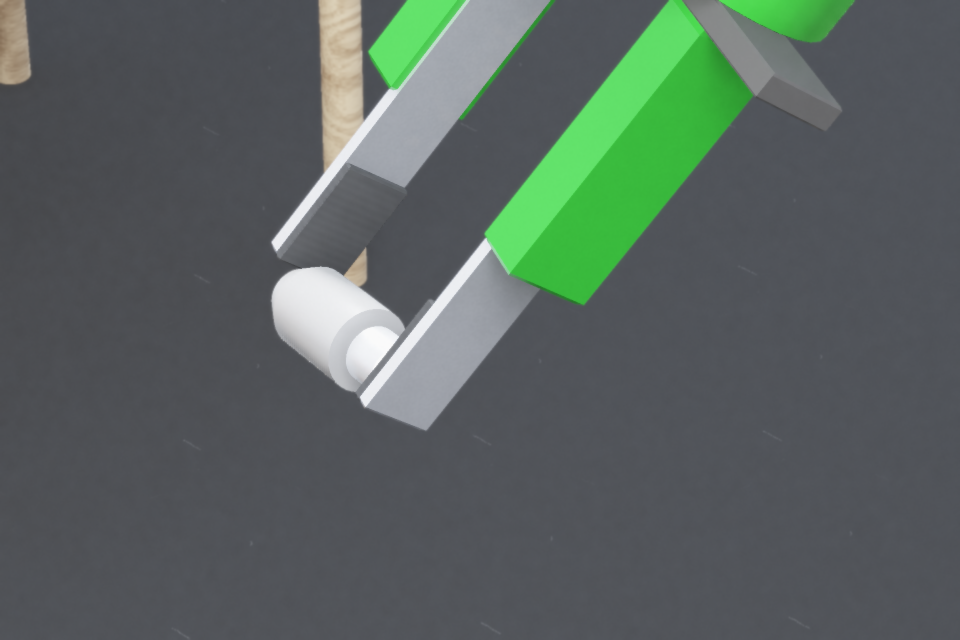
The plug at (x=333, y=324) lies at roughly 0.78 metres from the camera.
The camera sees the spot at (x=817, y=84) at a depth of 0.72 metres.
From where the picture was taken, the spot at (x=477, y=118) is about 2.84 metres away.
The spot at (x=360, y=323) is at a depth of 0.78 metres.
Of the two, the spot at (x=734, y=102) and the spot at (x=570, y=106), the one nearest the camera is the spot at (x=734, y=102).
From where the picture was taken, the spot at (x=833, y=474) is about 2.49 metres away.
In the real scene, the spot at (x=570, y=106) and the spot at (x=223, y=150) are separated by 0.27 metres, point to point.
The spot at (x=223, y=150) lies at roughly 2.81 metres from the camera.
